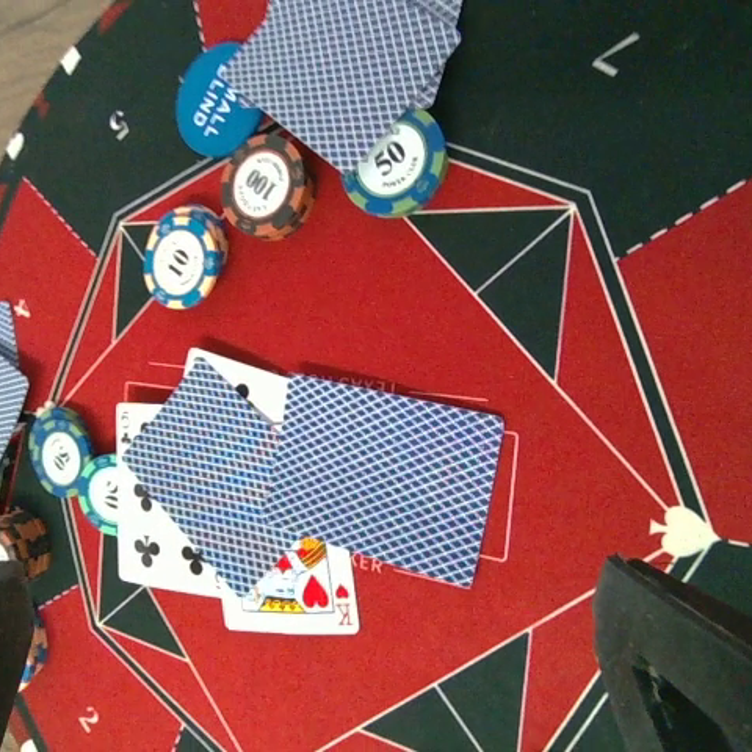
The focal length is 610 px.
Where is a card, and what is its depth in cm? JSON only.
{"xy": [306, 596], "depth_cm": 24.7}
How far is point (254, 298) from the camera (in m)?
0.262
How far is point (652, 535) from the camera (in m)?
0.189
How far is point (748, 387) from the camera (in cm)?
17.7
